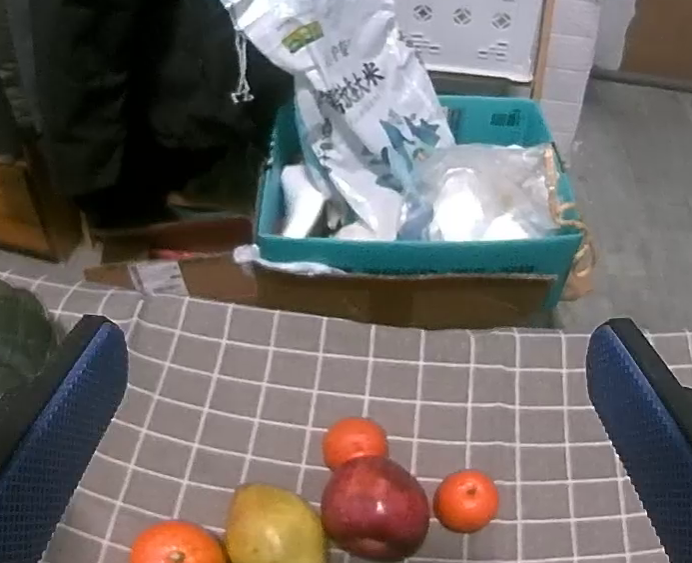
**closest to cam between the spot at <281, 520> and the spot at <396, 271>?**
The spot at <281, 520>, I think.

**Guess how far the spot at <597, 152> is from the lens. Answer in cm.**
It's about 136.0 cm away.

**Need the farther of the spot at <122, 131> and the spot at <680, 206> from the camera.**
The spot at <680, 206> lies farther out.

**Camera-to-spot at <687, 198> range (cm)?**
The camera is 123.3 cm from the spot at <687, 198>.

**What distance separates the spot at <396, 271> from the spot at <687, 198> (cm)?**
The distance is about 93.7 cm.

**How far does the spot at <281, 520> sit from the spot at <680, 206> (cm)?**
Roughly 119.1 cm.

**What distance separates the spot at <612, 220> from the spot at <597, 152> (cm)?**
Estimated: 25.1 cm.

